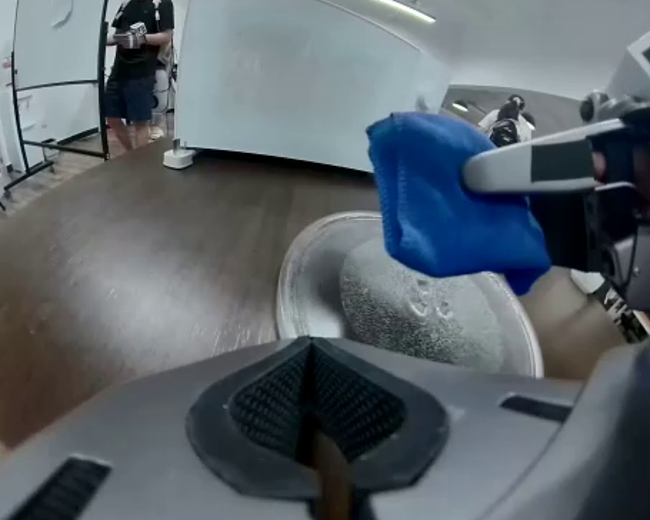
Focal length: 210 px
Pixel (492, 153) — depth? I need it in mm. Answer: 98 millimetres
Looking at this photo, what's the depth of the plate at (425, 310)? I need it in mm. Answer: 173 millimetres
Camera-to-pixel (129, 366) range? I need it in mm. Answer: 82 millimetres
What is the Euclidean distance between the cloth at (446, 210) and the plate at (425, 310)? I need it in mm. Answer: 87 millimetres
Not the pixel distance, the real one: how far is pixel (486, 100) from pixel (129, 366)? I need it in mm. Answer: 5577 millimetres
